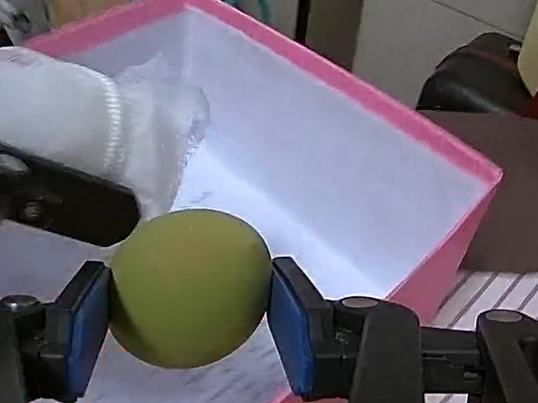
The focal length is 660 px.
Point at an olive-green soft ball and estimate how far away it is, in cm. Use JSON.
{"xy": [193, 271], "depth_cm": 12.7}
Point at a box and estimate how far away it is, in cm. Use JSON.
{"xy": [345, 180], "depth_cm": 32.4}
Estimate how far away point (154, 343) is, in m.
0.127
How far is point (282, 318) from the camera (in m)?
0.121
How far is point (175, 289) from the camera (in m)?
0.126
